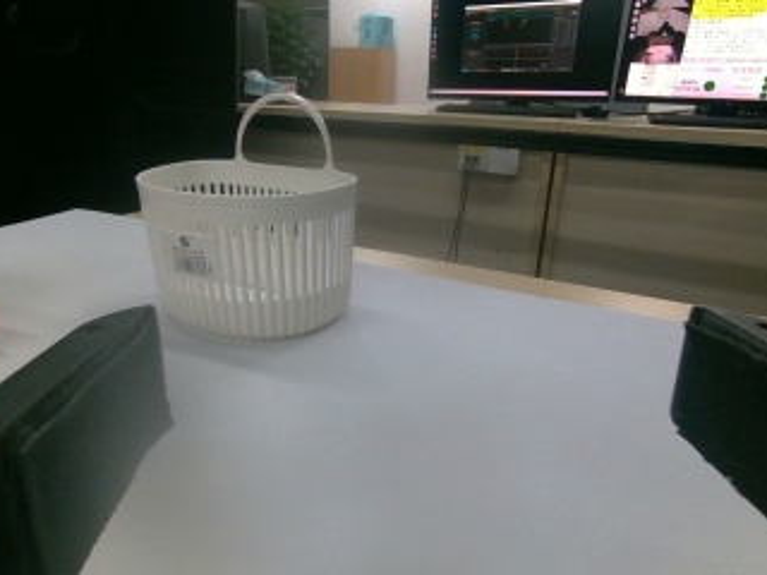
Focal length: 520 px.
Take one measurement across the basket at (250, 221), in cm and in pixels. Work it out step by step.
Real span ≈ 13.9 cm
Edges: (150, 240), (352, 200)
Span in the image = √((352 − 150)² + (240 − 200)²) = 206 px
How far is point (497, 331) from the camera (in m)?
0.37
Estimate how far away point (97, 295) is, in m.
0.42
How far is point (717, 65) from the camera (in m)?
1.43
